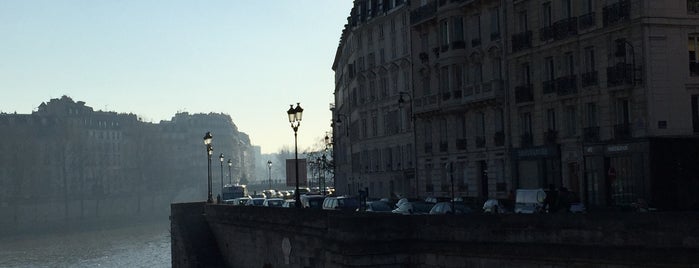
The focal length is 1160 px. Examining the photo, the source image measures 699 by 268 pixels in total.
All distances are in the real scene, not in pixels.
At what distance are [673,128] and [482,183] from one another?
62.5 feet

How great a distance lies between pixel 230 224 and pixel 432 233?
31458 mm

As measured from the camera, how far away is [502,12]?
64188mm

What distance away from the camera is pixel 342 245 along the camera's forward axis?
114 feet

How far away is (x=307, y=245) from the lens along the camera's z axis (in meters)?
45.5

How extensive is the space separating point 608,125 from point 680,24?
241 inches

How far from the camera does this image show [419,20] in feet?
246

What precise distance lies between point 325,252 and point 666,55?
20804 millimetres

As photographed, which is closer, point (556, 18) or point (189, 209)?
point (556, 18)

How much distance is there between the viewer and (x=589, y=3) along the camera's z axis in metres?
55.1

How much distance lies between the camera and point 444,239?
3362 cm

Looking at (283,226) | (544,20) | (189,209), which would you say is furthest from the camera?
(189,209)

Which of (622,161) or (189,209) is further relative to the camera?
(189,209)

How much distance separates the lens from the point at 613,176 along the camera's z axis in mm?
53469

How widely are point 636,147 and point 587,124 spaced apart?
4.82 m

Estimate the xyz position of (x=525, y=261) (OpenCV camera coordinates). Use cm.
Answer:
(458, 332, 3020)

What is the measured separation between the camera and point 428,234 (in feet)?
112

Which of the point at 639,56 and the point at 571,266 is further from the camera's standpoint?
the point at 639,56

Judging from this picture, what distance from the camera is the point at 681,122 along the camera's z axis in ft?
169

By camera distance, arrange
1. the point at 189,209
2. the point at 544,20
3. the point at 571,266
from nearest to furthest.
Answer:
the point at 571,266 < the point at 544,20 < the point at 189,209

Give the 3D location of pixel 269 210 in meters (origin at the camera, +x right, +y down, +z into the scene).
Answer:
(-3.68, 3.52, 53.31)

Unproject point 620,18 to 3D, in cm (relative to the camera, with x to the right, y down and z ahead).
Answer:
(1214, -517, 5194)

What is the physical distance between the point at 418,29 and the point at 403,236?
4216 cm
